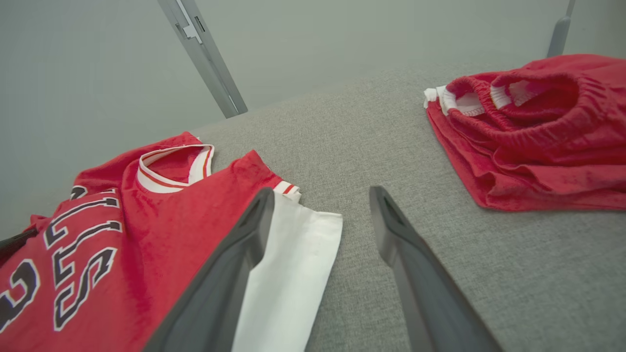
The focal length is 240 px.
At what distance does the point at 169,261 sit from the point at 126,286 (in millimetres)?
28

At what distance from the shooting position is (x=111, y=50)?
0.58 m

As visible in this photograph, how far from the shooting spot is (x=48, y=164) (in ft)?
2.47

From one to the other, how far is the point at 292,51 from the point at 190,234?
1.945 ft

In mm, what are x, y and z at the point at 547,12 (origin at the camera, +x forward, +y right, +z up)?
(623, 653, 453)

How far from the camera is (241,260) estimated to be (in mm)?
74

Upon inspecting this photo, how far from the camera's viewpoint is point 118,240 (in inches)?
6.97

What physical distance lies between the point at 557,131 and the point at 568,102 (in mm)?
39

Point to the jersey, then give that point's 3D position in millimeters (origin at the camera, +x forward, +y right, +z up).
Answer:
(162,235), at (186, -116, -46)

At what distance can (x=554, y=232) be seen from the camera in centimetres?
13.0

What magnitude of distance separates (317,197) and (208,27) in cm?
60.3

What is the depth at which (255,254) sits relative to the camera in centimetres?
8.4

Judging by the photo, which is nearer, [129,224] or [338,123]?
[129,224]

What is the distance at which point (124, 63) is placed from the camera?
60.3cm

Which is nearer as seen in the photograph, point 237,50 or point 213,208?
point 213,208

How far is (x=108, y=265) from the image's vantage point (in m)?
0.16

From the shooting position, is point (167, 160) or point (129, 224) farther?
point (167, 160)

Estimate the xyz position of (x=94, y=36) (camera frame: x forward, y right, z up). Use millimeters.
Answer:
(557, -527, 338)
